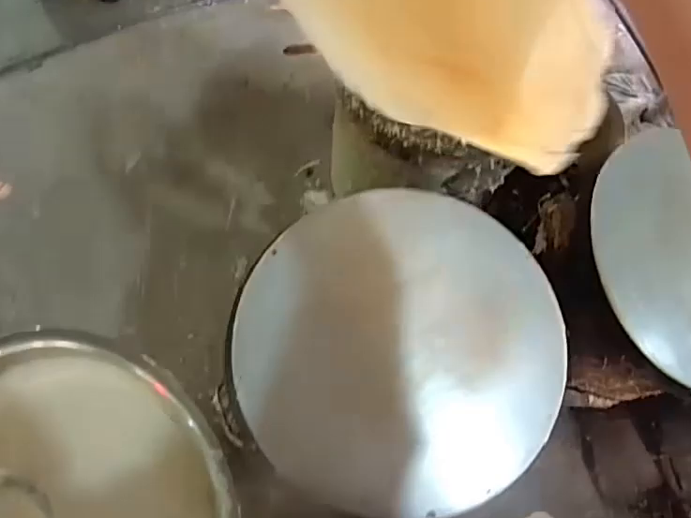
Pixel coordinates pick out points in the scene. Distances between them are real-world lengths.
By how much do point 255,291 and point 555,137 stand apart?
0.37 m

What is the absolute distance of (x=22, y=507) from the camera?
42.4 centimetres

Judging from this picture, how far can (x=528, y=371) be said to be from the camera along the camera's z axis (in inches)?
25.54

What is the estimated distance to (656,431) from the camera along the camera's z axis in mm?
1097

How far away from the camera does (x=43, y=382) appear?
0.71 m

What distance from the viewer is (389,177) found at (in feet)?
3.18

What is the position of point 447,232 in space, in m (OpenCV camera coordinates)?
(0.124, -0.033, 0.693)

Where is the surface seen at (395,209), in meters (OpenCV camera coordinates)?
(0.060, -0.060, 0.694)

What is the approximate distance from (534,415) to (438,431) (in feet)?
0.39

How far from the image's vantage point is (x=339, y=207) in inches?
27.13

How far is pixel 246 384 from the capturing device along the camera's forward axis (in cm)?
62.4

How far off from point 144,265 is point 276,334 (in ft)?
3.04

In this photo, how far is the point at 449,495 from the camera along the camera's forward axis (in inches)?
23.58

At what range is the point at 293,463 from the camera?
60.2 centimetres

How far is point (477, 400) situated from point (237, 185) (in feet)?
3.52

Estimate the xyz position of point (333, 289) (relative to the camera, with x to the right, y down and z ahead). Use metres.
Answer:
(-0.013, 0.035, 0.657)
